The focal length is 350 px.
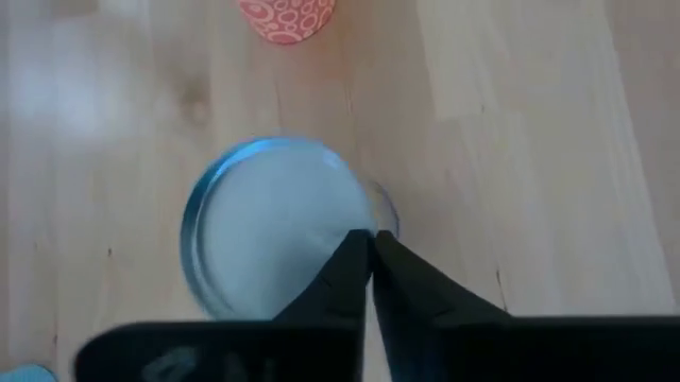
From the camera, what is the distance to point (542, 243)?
171 millimetres

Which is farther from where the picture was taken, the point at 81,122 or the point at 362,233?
the point at 81,122

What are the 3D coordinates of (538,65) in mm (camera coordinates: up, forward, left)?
(64, 176, -103)

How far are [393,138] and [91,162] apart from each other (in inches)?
8.41

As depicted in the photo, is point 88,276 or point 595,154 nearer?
point 595,154

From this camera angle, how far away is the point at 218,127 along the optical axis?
0.722 ft

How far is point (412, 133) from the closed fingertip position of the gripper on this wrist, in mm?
99

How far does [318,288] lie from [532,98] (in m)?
0.164

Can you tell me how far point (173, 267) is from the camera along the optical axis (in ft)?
0.728

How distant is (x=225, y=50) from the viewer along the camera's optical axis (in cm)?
22.2

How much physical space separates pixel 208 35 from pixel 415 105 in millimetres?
144

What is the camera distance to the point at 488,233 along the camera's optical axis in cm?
17.7

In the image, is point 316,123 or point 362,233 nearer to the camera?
point 362,233

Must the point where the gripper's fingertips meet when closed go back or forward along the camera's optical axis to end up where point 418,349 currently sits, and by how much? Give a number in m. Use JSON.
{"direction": "back", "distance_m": 0.040}

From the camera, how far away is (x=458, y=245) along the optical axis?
0.180 meters

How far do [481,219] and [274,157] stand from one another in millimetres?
121

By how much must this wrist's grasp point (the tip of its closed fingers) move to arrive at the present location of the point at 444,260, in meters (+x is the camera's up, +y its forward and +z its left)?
(-0.019, 0.072, -0.046)

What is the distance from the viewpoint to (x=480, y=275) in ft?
0.580

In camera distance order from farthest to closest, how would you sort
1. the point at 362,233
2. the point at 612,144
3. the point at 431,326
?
1. the point at 612,144
2. the point at 362,233
3. the point at 431,326

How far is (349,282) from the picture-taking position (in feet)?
0.230

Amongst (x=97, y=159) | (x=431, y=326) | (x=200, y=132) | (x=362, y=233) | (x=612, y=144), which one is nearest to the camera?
(x=431, y=326)

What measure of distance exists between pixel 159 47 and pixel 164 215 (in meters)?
0.116

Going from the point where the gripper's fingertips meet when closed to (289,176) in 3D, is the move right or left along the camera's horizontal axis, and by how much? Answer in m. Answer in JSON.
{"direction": "left", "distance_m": 0.025}

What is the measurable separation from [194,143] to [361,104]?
111mm

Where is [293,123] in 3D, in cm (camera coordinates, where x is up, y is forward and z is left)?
(3.9, 20.7, 2.7)

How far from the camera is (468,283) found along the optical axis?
17.8 cm

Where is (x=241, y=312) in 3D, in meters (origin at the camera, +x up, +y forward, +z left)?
(-0.037, 0.103, 0.029)
